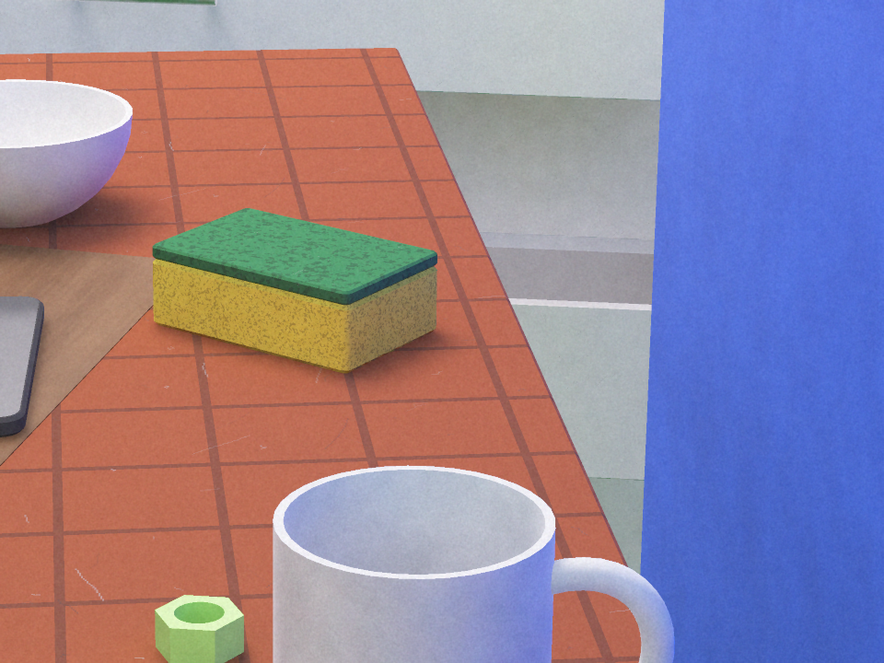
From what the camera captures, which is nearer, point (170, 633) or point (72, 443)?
point (170, 633)

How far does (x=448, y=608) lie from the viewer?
85.9cm

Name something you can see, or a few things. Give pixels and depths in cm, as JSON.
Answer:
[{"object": "sponge", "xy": [295, 289], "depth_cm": 123.9}]

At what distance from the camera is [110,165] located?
140.5cm

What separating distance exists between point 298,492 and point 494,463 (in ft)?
0.809

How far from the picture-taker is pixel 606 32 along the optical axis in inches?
86.94

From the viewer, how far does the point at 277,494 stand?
44.04 inches

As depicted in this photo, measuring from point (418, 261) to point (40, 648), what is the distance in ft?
1.067

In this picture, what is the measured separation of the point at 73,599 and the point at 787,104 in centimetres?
56.8

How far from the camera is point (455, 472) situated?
0.929 metres

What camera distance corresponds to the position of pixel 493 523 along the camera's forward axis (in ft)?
3.043

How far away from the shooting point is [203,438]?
46.04 inches

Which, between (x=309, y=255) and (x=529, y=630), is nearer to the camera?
(x=529, y=630)

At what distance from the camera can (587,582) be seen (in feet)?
2.916

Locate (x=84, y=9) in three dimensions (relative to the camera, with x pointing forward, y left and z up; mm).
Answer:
(2238, 266, 239)

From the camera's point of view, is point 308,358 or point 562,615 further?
point 308,358

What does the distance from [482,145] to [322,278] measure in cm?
118.4

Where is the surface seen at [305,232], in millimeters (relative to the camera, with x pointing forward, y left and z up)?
(1297, 59, 43)
